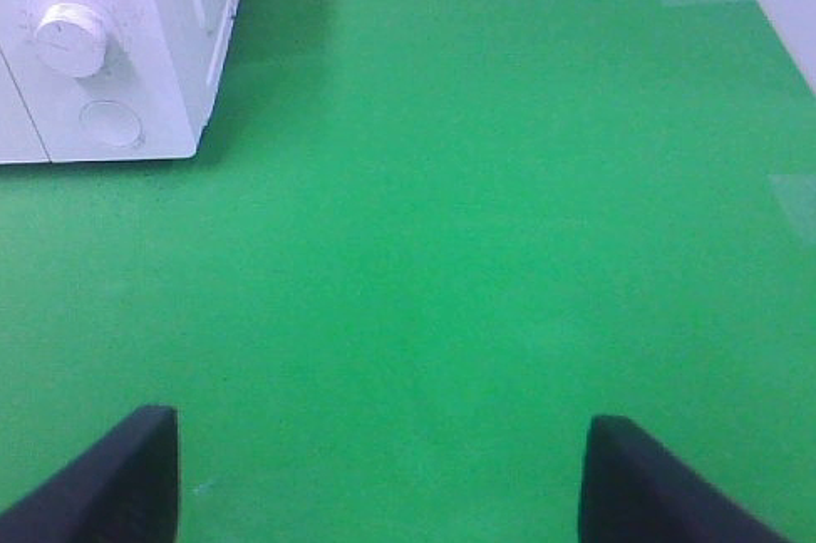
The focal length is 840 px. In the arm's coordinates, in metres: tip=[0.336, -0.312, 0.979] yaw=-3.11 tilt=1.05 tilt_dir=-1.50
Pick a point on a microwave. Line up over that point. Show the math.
Microwave: pixel (37, 15)
Spot straight below the gripper: below the image
Offset right in the image ≈ -0.191 m
Offset up in the image ≈ 0.333 m
Image right, in the arm's axes = (cos(yaw), sin(yaw)) = (cos(-3.11), sin(-3.11)) = (-1.000, -0.032)
Image up, in the arm's axes = (-sin(yaw), cos(yaw)) = (0.032, -1.000)
Move = offset right × image right + offset up × image up = -0.191 × (-1.000, -0.032) + 0.333 × (0.032, -1.000) = (0.202, -0.327) m
Goal = tip + move = (0.336, -0.312) + (0.202, -0.327) = (0.538, -0.639) m
Distance to move = √(0.202² + (-0.327)²) = 0.384 m
Lined up before the move (within 0.02 m)? 0.384 ≥ 0.02, so no
